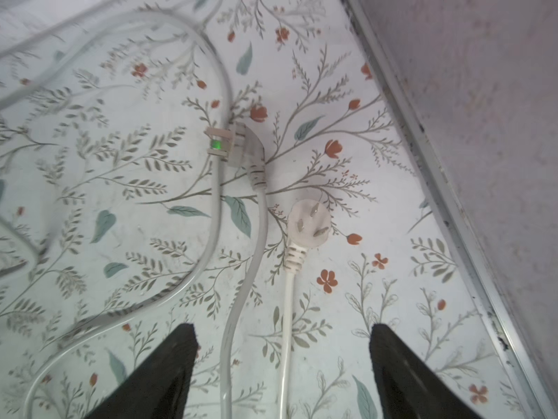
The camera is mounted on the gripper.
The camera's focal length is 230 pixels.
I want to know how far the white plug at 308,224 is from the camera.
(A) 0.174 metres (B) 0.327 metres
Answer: A
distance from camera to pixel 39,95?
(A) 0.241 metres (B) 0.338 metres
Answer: A
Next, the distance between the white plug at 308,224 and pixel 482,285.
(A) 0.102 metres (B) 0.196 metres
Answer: B
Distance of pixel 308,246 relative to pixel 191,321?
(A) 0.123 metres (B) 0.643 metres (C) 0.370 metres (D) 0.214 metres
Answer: A
